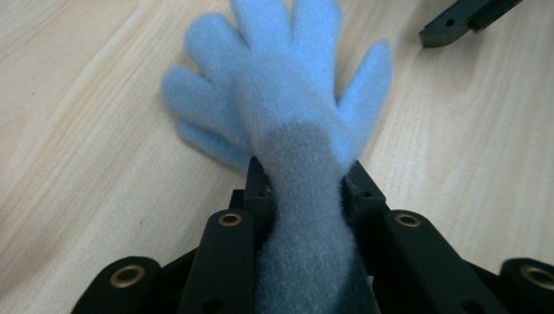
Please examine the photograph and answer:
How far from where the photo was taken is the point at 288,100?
0.090 metres

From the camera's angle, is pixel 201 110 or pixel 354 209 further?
pixel 201 110

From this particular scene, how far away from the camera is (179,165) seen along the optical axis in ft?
0.385

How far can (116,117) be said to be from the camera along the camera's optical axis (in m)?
0.121

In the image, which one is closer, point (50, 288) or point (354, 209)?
point (354, 209)

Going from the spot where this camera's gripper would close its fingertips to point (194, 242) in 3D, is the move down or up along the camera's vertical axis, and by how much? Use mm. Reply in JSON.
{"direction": "down", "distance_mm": 26}

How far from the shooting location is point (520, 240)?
0.398 feet

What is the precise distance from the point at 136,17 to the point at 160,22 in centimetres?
1.2

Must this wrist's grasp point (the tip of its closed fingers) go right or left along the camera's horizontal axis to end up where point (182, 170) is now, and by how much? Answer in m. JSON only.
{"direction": "left", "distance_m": 0.049}

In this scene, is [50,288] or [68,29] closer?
[50,288]

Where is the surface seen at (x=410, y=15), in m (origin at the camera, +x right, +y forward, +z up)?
(0.072, 0.151, 0.076)

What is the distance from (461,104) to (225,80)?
115 mm

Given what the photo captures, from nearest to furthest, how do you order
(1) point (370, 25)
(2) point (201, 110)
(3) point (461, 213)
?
1. (2) point (201, 110)
2. (3) point (461, 213)
3. (1) point (370, 25)

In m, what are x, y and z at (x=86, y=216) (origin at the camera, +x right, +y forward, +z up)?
(-0.073, 0.109, -0.023)

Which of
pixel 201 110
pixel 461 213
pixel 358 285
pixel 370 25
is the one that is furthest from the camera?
pixel 370 25

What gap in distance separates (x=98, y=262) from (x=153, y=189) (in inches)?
1.28

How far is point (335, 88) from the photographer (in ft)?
0.414

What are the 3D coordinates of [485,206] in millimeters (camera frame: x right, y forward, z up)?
(92, 124, -21)

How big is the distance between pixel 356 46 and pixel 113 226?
0.445 ft

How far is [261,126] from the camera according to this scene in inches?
3.46

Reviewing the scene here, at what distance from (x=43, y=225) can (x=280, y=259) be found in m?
0.097

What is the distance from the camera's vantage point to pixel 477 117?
0.136 m

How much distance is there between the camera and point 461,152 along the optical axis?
5.13 inches

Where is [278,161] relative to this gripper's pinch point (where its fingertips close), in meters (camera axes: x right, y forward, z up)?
(-0.009, -0.031, 0.006)

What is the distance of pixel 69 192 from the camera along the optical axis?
0.110 metres

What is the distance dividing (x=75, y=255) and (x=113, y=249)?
0.044 feet

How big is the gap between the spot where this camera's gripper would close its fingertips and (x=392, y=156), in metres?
0.045
